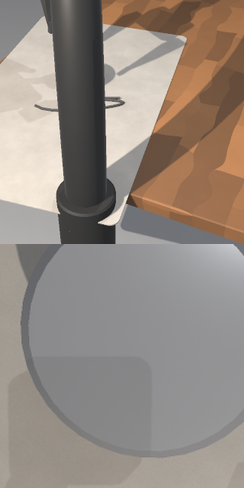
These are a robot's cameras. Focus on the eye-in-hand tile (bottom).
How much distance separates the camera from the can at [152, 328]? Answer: 15.6 centimeters
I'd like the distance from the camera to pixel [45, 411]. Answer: 20.5 centimeters
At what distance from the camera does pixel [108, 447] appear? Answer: 16.9 centimeters
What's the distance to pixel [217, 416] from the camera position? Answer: 15.9 centimeters
